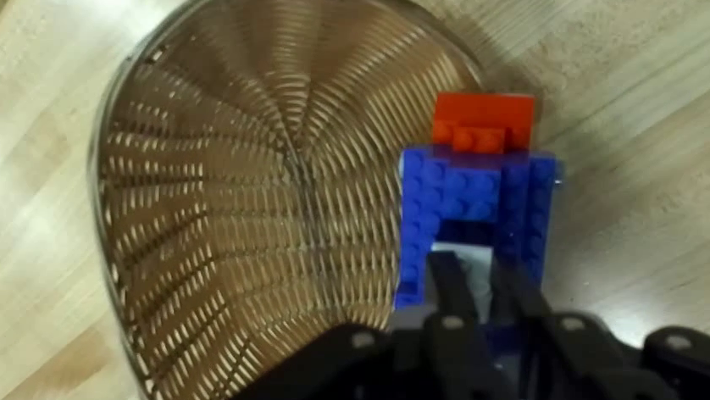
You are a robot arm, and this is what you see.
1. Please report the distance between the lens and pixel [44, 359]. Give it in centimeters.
~42.7 centimetres
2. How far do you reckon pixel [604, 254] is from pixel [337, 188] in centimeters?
~11.7 centimetres
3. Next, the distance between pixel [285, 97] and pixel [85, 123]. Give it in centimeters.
~14.7 centimetres
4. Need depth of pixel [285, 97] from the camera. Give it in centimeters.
~25.3 centimetres
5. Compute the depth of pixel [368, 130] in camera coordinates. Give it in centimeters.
~25.4 centimetres
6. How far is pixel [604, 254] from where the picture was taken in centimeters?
~26.2 centimetres
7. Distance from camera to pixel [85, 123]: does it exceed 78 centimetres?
No
